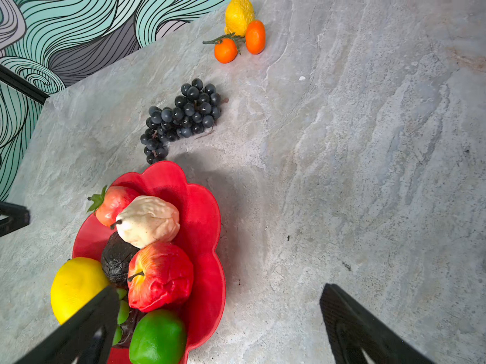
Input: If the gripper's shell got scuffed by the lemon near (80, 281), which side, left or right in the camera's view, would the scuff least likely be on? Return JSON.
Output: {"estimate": "right"}
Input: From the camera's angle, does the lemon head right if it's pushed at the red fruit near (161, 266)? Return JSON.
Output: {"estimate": "yes"}
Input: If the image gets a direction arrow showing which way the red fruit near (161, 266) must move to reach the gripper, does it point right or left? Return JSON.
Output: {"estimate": "right"}
